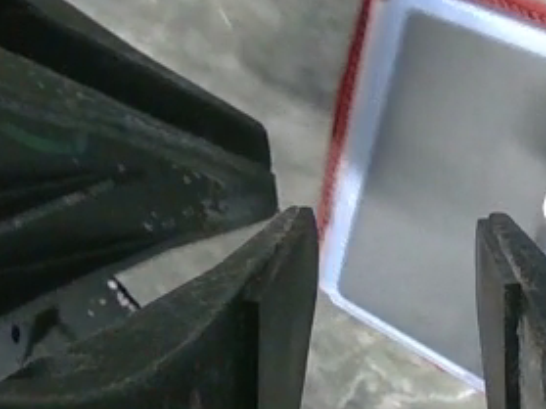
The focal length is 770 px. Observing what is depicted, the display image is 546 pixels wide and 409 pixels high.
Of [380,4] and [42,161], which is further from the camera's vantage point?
[380,4]

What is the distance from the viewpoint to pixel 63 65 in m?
0.207

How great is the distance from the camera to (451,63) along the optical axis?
0.185 metres

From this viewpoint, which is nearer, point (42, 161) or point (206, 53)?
point (42, 161)

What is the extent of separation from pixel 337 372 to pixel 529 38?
0.130 metres

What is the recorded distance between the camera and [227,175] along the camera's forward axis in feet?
0.588

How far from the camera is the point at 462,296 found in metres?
0.196

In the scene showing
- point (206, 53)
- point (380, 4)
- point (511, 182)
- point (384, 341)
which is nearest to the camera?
point (511, 182)

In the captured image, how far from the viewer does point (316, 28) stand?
23.1 centimetres

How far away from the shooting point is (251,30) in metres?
0.251

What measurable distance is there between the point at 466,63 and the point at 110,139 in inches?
3.30

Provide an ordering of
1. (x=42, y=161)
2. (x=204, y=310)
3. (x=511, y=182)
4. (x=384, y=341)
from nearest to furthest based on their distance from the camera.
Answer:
(x=204, y=310) → (x=42, y=161) → (x=511, y=182) → (x=384, y=341)

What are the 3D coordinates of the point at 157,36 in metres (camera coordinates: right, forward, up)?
(-0.041, 0.287, 0.061)

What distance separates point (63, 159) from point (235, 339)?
3.01 inches

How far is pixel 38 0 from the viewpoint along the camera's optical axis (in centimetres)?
20.3

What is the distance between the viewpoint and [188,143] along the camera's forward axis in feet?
0.563

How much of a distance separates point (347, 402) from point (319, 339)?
2.1 centimetres

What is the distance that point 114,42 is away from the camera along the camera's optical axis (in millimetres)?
213

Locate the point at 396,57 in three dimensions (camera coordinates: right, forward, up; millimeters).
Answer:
(31, 195, 38)

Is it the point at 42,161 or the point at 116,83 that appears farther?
the point at 116,83

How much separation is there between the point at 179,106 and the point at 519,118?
0.295ft

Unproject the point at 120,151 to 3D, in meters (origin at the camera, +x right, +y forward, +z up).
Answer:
(-0.030, 0.162, 0.011)
